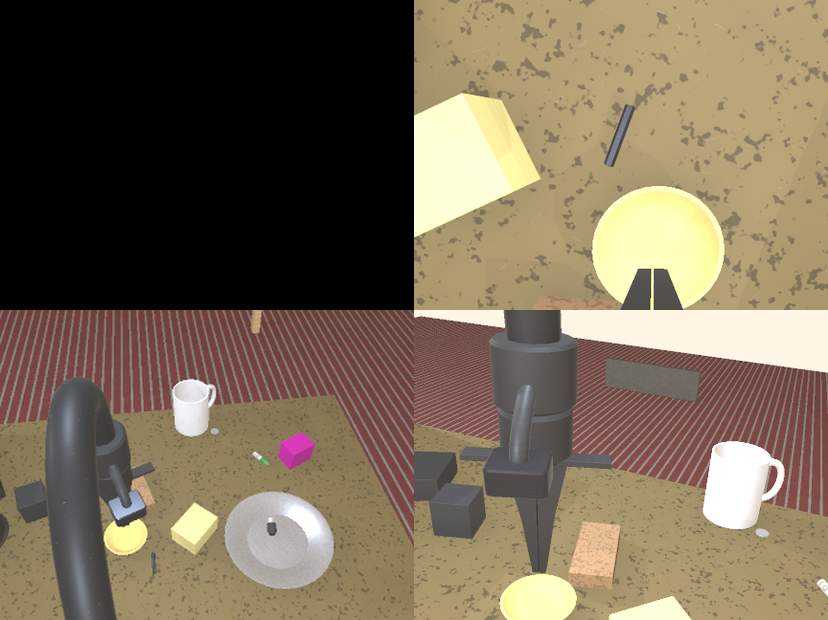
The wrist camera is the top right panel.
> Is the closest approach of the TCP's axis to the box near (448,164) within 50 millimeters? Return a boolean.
False
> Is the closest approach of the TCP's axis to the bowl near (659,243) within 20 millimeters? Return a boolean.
True
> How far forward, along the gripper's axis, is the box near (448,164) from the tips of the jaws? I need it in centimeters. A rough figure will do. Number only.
2
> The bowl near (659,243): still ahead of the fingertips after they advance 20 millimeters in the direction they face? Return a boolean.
True
